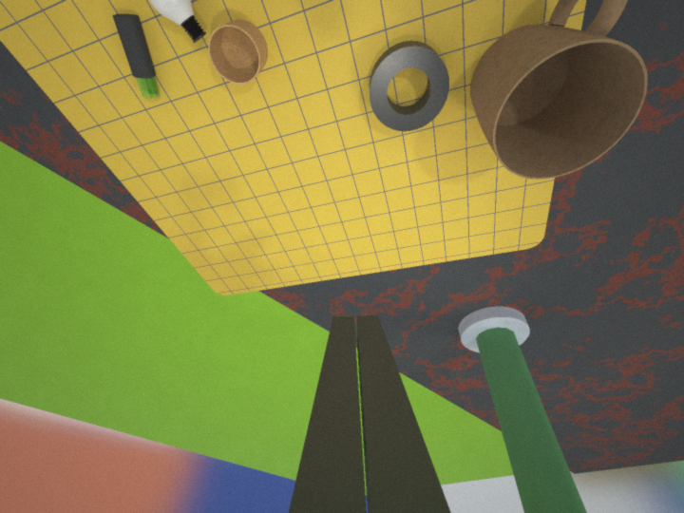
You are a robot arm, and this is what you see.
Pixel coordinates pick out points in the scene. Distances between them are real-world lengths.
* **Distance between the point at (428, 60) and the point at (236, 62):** 0.14 m
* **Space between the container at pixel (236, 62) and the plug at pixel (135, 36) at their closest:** 0.05 m
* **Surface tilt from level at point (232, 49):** 0°
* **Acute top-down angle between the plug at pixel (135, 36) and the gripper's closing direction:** 84°
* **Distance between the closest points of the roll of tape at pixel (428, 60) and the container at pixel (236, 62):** 0.08 m
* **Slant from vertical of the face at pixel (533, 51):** 1°
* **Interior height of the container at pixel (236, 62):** 0.02 m
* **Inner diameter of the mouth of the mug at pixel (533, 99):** 0.07 m
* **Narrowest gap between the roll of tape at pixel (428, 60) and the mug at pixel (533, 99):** 0.02 m
